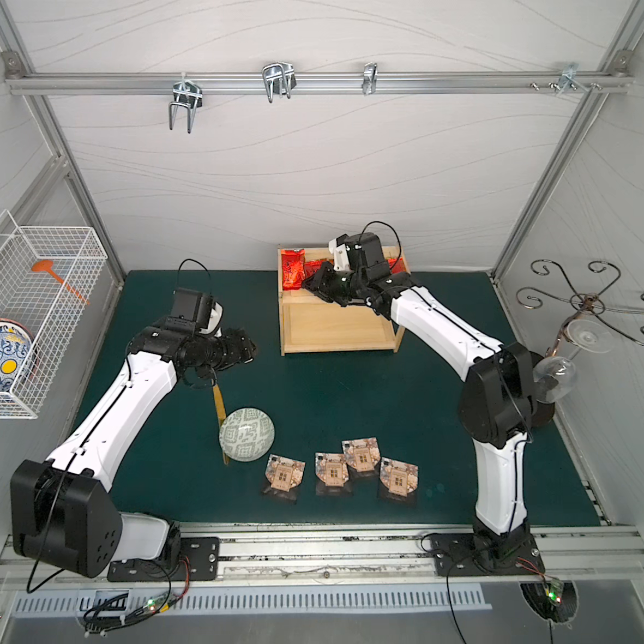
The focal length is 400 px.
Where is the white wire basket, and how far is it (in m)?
(5, 332), 0.624 m
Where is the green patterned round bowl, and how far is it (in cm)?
(247, 433), 90.2 cm
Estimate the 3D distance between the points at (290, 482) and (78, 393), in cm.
60.5
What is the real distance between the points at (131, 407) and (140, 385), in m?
0.036
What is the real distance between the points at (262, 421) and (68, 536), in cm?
51.1
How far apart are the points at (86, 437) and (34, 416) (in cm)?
21.9
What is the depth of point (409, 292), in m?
0.672
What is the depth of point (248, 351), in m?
0.744
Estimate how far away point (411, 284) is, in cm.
68.5
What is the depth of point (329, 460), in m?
0.869
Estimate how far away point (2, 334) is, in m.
0.629
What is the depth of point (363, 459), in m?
0.870
